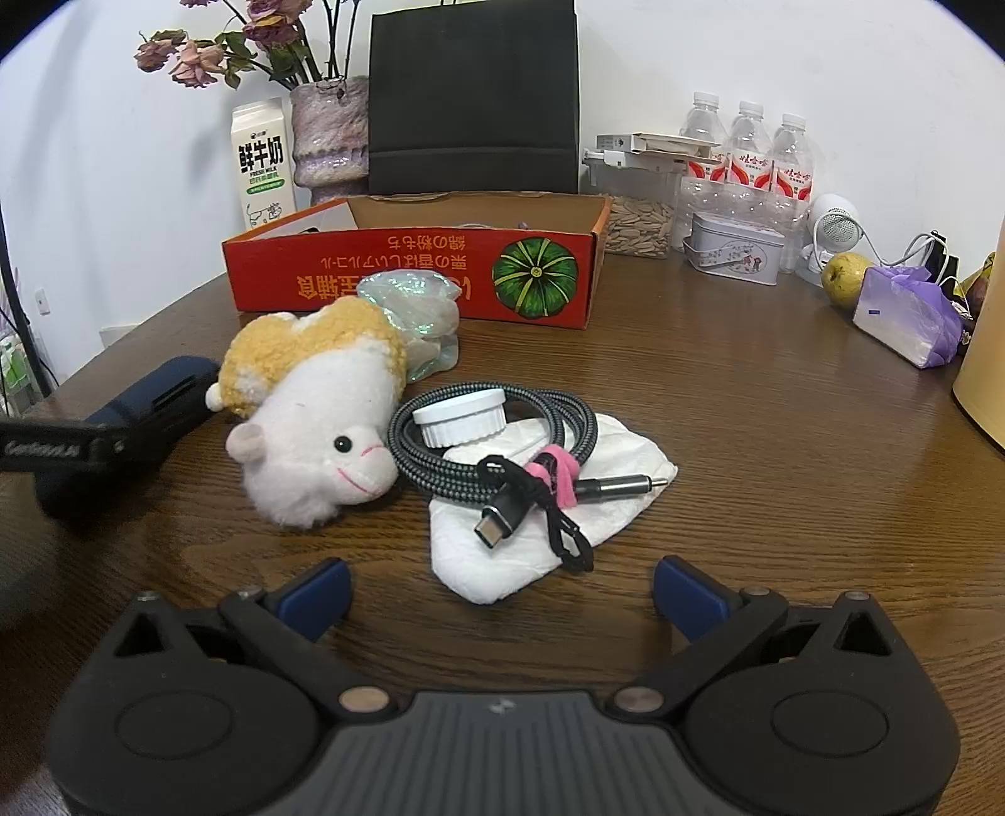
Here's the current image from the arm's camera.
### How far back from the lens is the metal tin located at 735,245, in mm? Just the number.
432

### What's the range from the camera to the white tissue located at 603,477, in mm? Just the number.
180

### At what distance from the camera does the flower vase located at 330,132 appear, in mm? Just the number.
445

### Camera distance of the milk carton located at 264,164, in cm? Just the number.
45

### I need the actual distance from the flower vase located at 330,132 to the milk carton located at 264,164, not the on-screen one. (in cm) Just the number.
9

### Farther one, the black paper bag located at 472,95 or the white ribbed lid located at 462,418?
black paper bag

